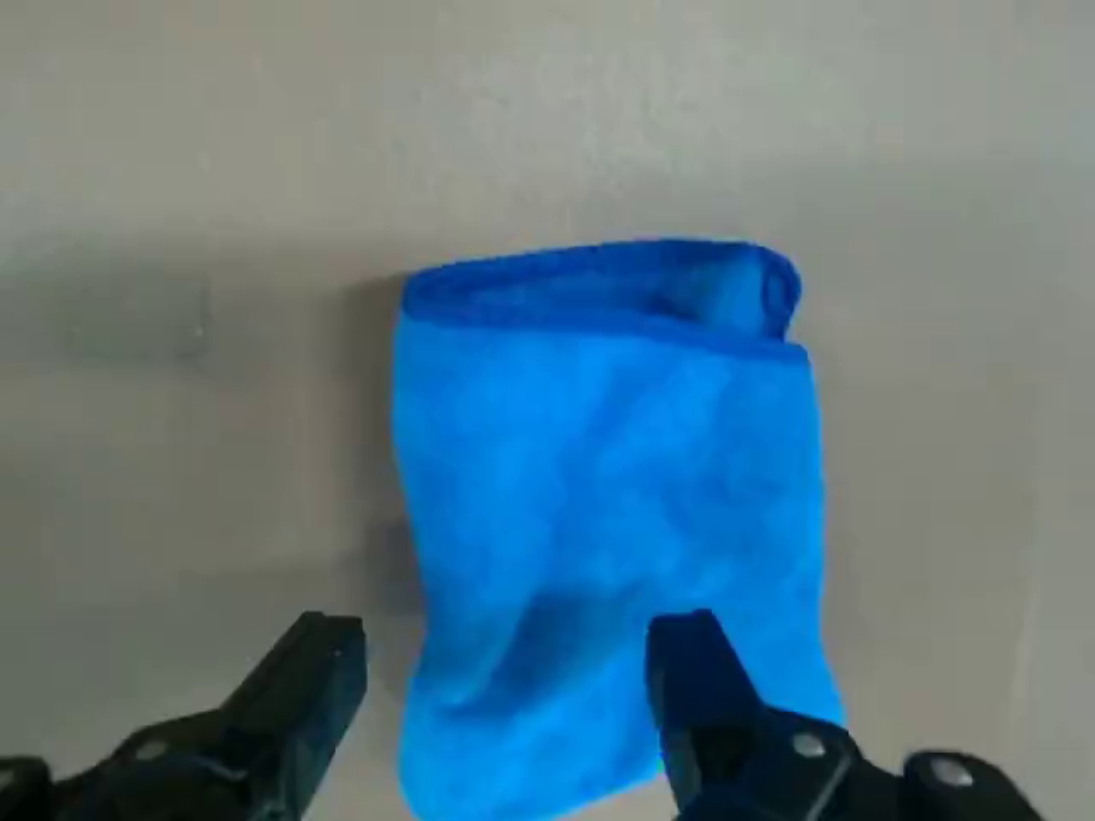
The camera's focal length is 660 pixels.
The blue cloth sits 0.149 m from the camera.
